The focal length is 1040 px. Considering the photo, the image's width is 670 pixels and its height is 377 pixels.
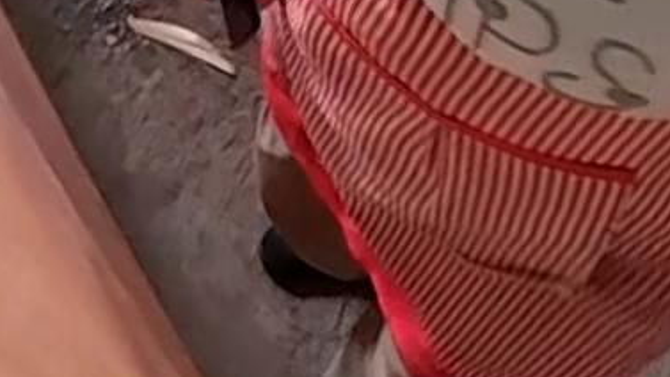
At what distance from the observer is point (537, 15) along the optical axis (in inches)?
11.30

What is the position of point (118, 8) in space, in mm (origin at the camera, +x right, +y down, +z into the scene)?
(-306, -254, 1438)

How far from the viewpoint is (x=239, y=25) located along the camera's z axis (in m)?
0.56

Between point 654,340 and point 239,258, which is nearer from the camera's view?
point 654,340

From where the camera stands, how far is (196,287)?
1359 millimetres

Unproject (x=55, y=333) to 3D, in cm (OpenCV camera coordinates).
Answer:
(-16.5, 8.6, 60.9)

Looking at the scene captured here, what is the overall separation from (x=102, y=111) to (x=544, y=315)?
3.063 feet

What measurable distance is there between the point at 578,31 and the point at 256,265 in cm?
110.7

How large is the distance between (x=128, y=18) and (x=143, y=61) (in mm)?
66

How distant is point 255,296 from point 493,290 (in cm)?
77.8

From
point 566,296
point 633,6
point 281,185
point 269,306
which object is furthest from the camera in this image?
point 269,306

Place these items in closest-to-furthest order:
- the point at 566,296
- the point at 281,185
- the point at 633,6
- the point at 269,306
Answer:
the point at 633,6 → the point at 566,296 → the point at 281,185 → the point at 269,306

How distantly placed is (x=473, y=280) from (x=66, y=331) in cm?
24.2

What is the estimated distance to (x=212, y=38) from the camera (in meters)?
1.45

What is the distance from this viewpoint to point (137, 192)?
1.38 metres

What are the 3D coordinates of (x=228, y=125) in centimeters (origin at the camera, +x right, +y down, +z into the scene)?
(-14.6, -8.6, 141.0)

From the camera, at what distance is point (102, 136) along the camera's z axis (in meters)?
1.40

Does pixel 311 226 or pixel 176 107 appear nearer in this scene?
pixel 311 226

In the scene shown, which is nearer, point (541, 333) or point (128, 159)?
point (541, 333)

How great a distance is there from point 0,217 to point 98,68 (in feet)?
2.71

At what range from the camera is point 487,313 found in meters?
0.63

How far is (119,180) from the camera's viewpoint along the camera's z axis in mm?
1382

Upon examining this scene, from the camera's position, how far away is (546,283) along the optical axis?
572 millimetres
